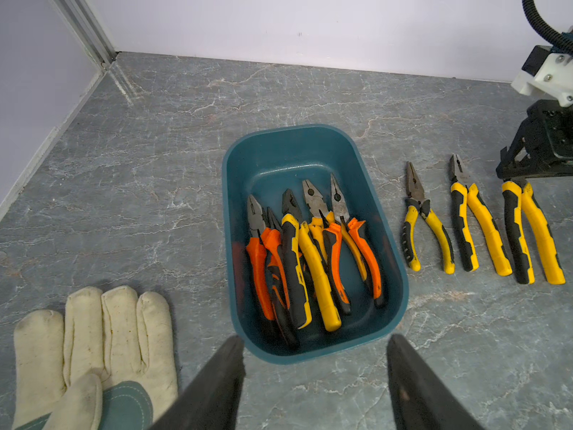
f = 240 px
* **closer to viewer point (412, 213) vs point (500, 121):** Point (412, 213)
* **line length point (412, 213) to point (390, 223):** 3.1cm
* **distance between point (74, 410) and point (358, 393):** 25.1cm
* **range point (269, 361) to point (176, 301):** 14.3cm
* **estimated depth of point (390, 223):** 31.7cm
